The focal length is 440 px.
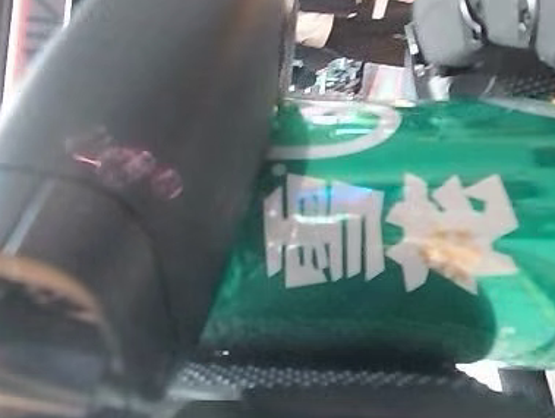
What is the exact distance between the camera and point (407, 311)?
2.59 inches

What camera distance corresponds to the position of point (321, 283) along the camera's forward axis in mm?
65

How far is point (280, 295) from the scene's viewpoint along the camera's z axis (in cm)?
6.5

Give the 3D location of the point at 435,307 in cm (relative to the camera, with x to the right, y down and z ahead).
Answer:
(2.4, 1.5, 6.6)

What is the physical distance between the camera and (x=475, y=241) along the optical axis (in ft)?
0.218

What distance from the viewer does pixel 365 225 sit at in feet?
0.217

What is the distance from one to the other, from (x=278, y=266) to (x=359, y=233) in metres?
0.013

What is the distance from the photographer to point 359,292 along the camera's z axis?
2.56 inches

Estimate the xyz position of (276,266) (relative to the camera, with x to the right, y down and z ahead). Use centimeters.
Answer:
(0.0, 0.9, 6.5)

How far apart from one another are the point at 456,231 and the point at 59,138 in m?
0.055

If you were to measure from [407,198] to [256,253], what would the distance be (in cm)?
2.4

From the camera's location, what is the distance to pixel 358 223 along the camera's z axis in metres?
0.066

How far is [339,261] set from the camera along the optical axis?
65 millimetres

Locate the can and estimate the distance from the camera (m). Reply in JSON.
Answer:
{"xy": [492, 263], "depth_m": 0.067}
